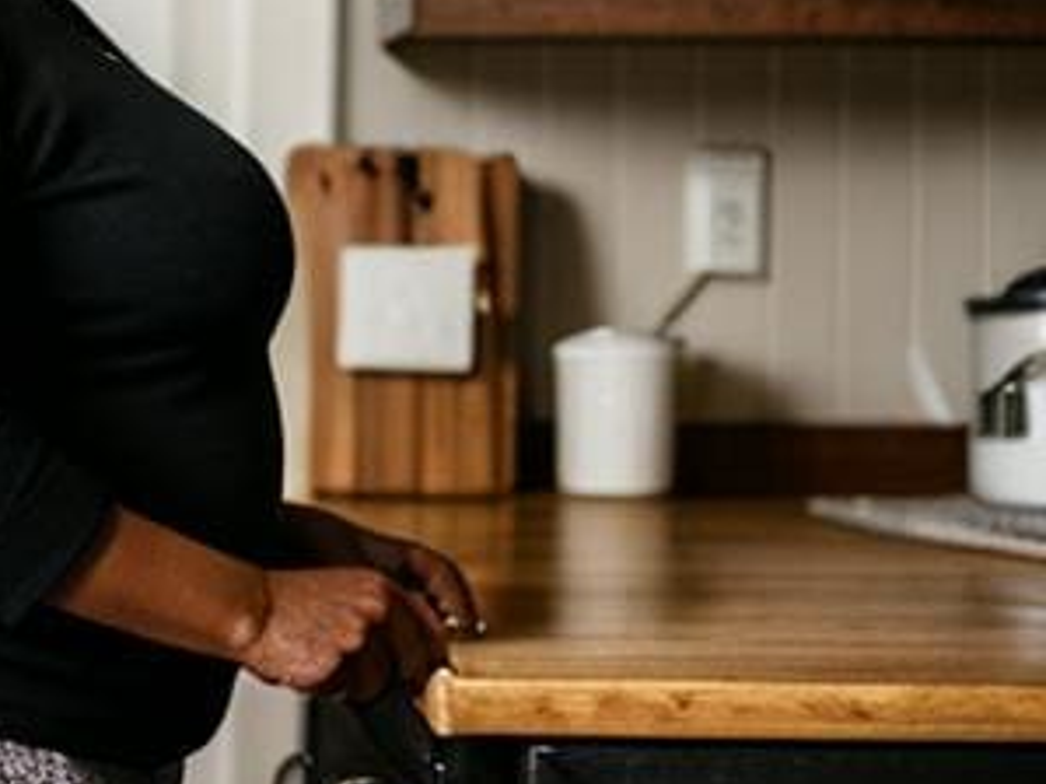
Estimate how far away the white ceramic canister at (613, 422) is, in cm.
267.0
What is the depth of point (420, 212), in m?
2.715
